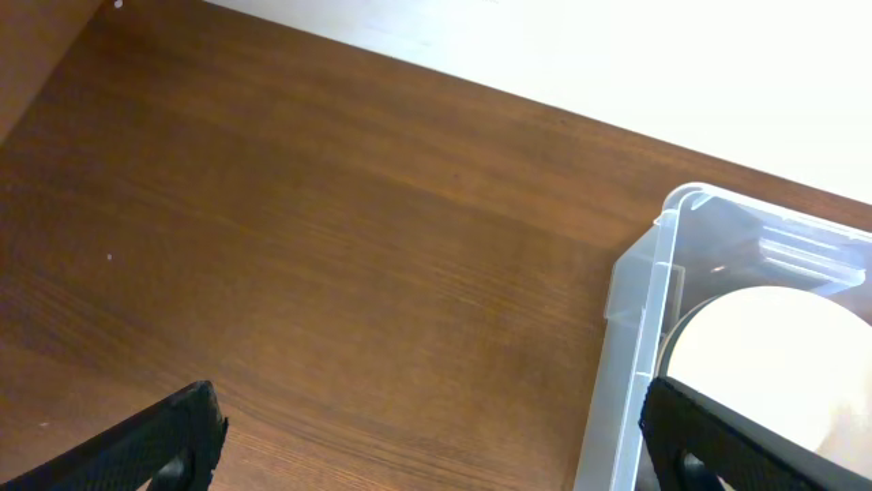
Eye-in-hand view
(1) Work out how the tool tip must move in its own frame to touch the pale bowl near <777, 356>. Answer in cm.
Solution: It's 31.1cm right, 19.4cm down and 24.6cm forward.
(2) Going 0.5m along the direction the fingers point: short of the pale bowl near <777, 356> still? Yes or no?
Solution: No.
